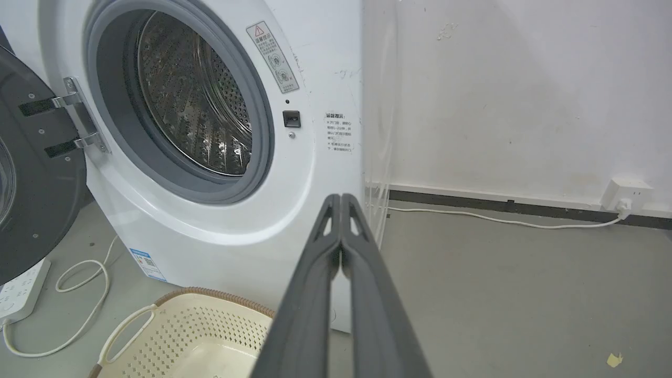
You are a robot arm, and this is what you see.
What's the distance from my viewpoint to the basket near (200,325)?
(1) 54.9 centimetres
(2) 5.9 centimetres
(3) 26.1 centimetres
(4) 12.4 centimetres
(1) 54.9 centimetres
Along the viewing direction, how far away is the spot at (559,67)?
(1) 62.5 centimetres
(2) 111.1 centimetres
(1) 62.5 centimetres
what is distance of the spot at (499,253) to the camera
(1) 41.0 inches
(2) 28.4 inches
(2) 28.4 inches
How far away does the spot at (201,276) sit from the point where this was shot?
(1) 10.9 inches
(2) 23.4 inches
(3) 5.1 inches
(2) 23.4 inches
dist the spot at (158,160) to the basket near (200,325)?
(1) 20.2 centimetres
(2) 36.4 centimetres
(2) 36.4 centimetres
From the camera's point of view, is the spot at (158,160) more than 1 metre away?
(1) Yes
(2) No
(2) No
